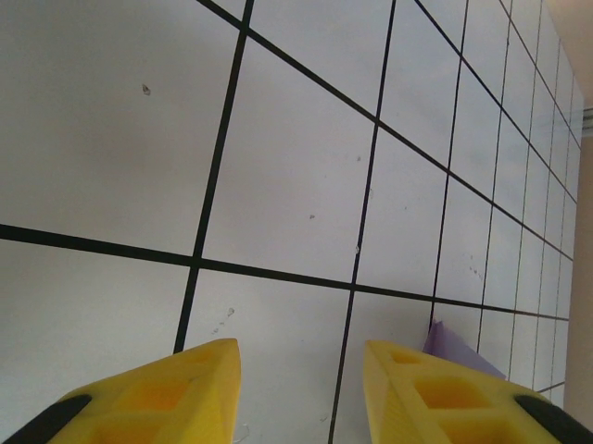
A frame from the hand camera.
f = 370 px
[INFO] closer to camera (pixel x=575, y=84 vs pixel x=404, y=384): pixel x=404, y=384
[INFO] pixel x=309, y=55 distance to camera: 0.181m
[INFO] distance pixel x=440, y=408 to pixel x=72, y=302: 0.107m
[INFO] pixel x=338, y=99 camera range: 0.196m
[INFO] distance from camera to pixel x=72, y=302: 0.113m
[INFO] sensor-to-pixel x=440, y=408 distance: 0.066m
